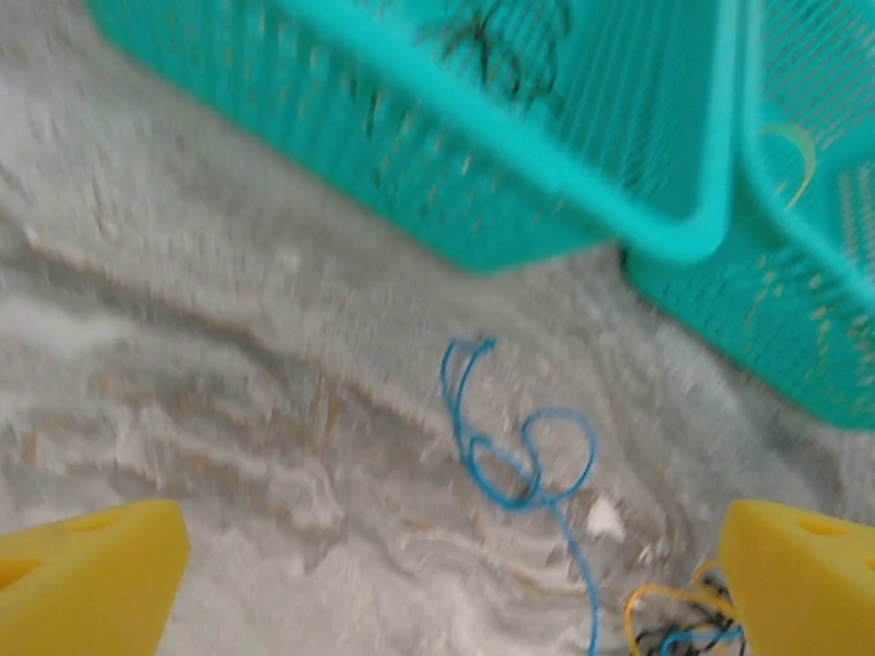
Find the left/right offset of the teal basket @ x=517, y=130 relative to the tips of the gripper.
0.017 m right
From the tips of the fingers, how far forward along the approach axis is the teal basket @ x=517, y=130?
0.083 m
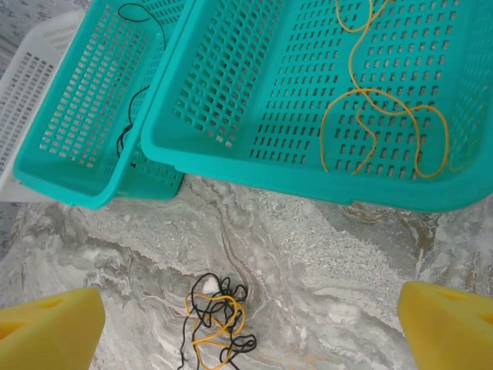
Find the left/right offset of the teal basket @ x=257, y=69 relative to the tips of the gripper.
0.012 m right
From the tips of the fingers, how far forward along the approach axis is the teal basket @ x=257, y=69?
0.305 m
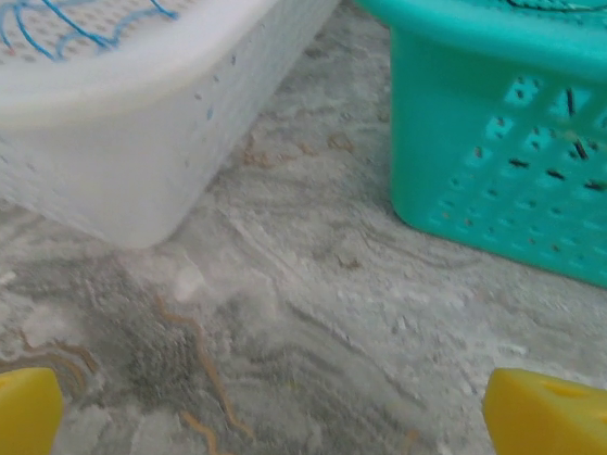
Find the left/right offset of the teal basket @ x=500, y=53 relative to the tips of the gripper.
0.046 m right
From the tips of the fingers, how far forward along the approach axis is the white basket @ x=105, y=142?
0.032 m
